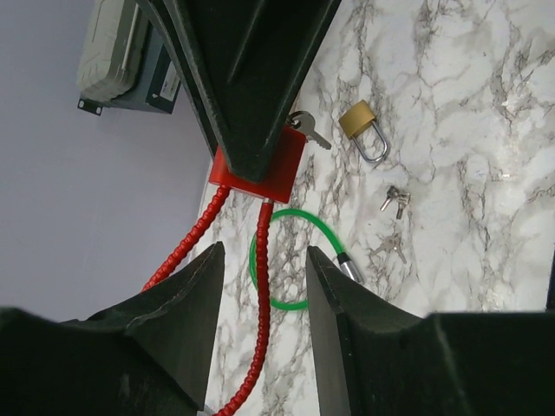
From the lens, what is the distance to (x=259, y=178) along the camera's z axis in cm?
13.0

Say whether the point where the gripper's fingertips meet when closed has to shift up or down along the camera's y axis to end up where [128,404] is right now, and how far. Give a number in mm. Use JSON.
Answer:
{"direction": "down", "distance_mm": 18}

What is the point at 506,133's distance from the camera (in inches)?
16.90

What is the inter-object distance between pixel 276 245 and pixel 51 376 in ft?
2.04

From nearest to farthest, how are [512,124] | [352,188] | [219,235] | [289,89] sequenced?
[289,89], [512,124], [352,188], [219,235]

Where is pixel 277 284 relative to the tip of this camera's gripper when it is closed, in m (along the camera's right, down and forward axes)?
(0.001, 0.119, 0.495)

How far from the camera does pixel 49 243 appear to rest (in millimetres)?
639

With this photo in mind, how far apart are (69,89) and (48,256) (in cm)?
31.8

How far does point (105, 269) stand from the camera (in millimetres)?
721

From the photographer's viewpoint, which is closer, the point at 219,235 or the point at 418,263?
the point at 418,263

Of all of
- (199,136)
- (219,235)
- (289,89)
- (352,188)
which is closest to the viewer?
(289,89)

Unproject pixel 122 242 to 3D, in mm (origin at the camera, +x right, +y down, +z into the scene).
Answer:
(-345, 66, 742)

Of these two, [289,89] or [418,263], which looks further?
[418,263]

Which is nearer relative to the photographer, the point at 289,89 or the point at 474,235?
the point at 289,89

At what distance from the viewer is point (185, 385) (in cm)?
9.2

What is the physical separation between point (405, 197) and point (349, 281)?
439 mm

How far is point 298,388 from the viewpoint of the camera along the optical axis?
1.869 feet

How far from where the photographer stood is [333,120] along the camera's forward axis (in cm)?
62.5

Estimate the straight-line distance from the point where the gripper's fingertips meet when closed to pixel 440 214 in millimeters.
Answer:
391

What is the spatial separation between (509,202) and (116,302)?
0.76m

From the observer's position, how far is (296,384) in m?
0.57

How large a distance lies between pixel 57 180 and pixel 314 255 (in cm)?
67.0

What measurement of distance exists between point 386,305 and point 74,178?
721 mm

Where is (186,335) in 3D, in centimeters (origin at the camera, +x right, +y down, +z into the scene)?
(-2.6, 3.4, 9.4)

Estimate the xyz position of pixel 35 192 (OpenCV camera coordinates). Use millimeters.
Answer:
(-445, -35, 614)

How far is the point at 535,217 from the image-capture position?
393 mm

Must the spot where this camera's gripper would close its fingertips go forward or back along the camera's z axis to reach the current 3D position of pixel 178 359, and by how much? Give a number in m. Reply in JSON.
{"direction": "back", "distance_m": 0.063}
